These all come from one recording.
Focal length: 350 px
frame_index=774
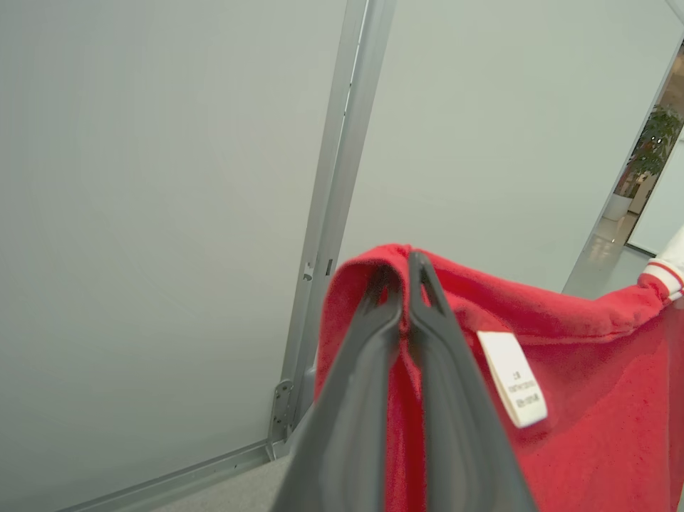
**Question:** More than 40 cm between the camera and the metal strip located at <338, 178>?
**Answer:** Yes

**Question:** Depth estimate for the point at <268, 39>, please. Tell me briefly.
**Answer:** About 44.8 cm from the camera.

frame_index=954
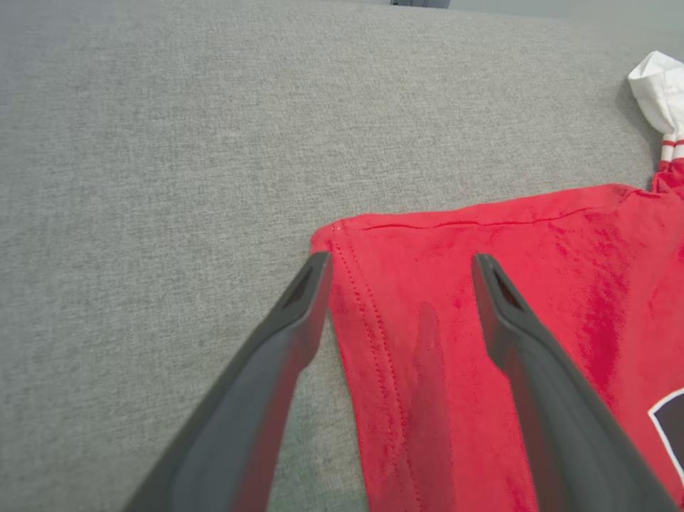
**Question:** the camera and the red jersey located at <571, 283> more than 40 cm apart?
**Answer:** No

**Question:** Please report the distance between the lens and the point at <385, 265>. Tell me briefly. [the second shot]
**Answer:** Around 15.8 cm.

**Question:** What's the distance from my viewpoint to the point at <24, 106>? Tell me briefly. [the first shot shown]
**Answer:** Looks like 37.5 cm.

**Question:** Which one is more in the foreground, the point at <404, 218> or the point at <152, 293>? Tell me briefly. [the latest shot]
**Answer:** The point at <152, 293> is the nearer one.

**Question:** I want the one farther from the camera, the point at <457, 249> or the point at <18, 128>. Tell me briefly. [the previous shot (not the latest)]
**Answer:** It's the point at <457, 249>.

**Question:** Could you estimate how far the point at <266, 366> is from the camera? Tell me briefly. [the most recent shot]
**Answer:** Approximately 7.3 cm.

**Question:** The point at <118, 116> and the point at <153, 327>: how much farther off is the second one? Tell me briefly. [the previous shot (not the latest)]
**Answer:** The gap is 13.1 cm.

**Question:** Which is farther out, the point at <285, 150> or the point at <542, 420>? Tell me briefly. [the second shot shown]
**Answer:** My answer is the point at <285, 150>.

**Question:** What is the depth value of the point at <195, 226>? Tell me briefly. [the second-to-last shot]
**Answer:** 51.0 cm.

